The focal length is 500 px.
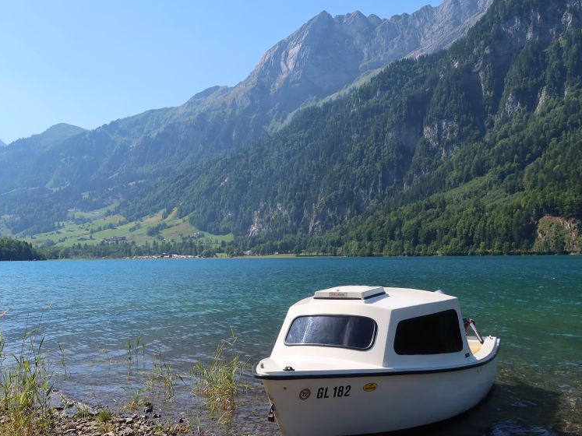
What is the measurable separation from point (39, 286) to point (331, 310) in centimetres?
7304

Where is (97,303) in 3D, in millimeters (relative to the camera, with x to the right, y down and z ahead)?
(-20029, 8903, 49785)

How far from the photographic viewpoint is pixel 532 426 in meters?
14.6

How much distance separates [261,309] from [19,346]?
2120 centimetres

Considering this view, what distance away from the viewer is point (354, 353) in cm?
1213

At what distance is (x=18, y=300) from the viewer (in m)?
50.9

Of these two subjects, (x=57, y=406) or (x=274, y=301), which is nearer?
(x=57, y=406)

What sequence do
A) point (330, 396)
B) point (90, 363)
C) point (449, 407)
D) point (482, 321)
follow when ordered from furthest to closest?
1. point (482, 321)
2. point (90, 363)
3. point (449, 407)
4. point (330, 396)

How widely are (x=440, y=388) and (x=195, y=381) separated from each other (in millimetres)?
9671

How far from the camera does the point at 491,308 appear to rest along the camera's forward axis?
139 feet

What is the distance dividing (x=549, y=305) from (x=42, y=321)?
137 ft

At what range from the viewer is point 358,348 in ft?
40.0

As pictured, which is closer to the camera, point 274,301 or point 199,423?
point 199,423

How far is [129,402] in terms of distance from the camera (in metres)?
16.0

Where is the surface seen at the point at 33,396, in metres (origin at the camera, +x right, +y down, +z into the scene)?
(-7.73, 5.38, 14.20)

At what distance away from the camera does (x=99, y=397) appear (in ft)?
54.7

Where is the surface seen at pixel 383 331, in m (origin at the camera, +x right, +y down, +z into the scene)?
(2.26, 2.81, 12.31)

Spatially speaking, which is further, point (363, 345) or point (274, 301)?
point (274, 301)

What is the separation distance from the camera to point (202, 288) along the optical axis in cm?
7075

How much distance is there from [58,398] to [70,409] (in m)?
1.80

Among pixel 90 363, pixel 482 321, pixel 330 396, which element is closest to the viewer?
pixel 330 396

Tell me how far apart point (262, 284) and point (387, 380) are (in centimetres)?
6593

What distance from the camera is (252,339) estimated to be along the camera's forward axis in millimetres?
28416
